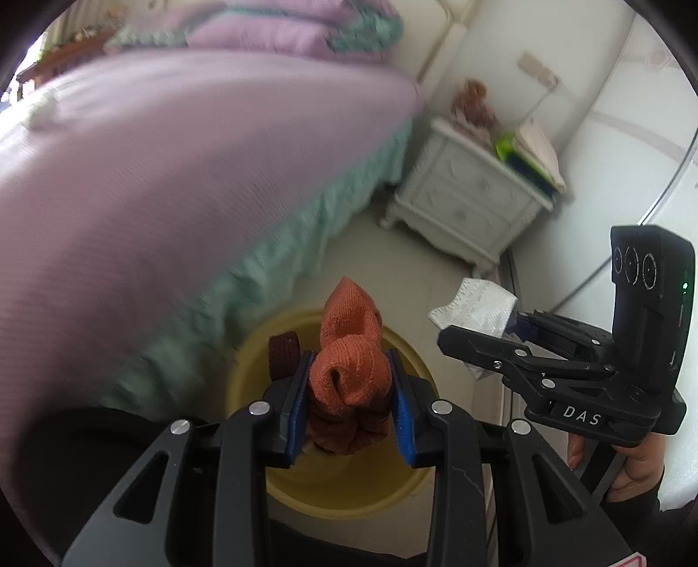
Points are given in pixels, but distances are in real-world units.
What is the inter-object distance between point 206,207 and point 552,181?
947 mm

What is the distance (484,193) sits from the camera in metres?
0.799

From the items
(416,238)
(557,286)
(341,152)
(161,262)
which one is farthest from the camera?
(416,238)

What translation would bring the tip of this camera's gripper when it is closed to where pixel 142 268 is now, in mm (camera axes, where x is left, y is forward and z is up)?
(134, 5, 50)

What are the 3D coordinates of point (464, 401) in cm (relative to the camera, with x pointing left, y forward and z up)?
(-34.0, 70.3, -32.8)

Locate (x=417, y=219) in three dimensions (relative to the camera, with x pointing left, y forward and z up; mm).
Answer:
(-254, 969, 272)

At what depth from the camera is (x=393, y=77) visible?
2.040 feet

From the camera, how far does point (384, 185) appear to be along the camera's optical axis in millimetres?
1059

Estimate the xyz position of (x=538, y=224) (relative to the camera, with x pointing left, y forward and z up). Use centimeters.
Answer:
(-72.7, 83.3, 26.1)

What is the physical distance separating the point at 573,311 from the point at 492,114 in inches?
30.91

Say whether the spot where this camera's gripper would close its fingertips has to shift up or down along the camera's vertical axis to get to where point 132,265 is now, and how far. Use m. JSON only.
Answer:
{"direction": "up", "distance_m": 0.051}

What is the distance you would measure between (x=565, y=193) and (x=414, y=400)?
3.471ft

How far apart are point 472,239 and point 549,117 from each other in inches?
26.07

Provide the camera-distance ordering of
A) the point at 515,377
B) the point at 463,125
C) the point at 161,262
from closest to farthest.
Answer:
the point at 515,377 < the point at 161,262 < the point at 463,125

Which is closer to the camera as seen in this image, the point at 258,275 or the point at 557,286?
the point at 258,275

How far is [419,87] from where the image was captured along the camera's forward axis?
72.0 centimetres

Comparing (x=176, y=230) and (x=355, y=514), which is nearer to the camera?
(x=176, y=230)

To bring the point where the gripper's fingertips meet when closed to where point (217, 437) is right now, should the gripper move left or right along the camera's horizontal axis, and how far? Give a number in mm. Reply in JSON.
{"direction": "left", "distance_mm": 40}

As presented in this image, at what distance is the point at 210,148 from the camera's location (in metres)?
0.166

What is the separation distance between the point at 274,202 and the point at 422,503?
722 mm

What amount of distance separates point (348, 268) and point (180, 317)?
0.657 meters

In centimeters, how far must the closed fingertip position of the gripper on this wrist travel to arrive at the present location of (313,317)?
26.2

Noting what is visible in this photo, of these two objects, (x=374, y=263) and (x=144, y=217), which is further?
(x=374, y=263)

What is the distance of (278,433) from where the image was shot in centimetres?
6.9

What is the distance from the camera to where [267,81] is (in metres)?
0.251

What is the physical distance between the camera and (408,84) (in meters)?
0.644

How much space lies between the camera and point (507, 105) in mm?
735
